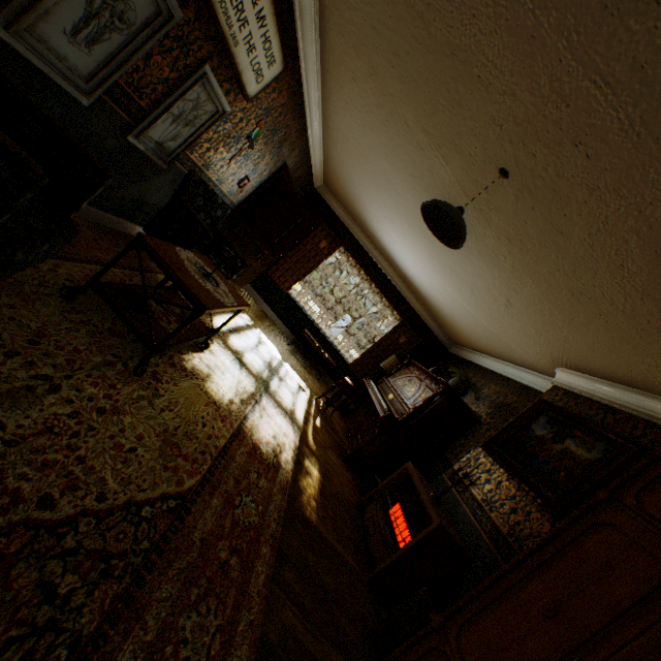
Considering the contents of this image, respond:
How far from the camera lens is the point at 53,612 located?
3.67 feet

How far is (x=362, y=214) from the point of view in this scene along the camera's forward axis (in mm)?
7188

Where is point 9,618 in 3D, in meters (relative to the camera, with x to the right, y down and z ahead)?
(-0.99, 0.89, 1.02)

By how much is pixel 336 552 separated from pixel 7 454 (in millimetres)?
2657

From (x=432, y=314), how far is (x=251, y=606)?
7.40 metres

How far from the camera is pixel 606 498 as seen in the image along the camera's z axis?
2174 millimetres

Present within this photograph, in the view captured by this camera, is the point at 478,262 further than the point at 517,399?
No

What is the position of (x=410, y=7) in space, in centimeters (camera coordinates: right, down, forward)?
(57, -228, 233)

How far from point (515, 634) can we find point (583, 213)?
2731mm

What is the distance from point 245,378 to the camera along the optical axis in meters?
4.07

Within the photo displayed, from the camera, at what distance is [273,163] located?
562cm

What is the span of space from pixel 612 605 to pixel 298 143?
6.41 m

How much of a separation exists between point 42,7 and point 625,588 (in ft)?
14.9

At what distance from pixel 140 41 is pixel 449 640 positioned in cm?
466

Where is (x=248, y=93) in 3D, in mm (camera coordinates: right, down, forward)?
(-891, -2573, 3588)

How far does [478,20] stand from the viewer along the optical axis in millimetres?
1987

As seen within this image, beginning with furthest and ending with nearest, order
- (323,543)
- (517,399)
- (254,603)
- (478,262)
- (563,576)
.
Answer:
(517,399)
(478,262)
(323,543)
(563,576)
(254,603)

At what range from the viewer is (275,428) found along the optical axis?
12.4ft

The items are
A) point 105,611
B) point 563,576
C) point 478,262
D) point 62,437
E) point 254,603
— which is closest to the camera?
point 105,611

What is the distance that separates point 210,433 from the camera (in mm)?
2619

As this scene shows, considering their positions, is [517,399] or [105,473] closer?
[105,473]

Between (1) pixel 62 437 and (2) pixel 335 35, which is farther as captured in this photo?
(2) pixel 335 35

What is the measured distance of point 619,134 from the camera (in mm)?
1785
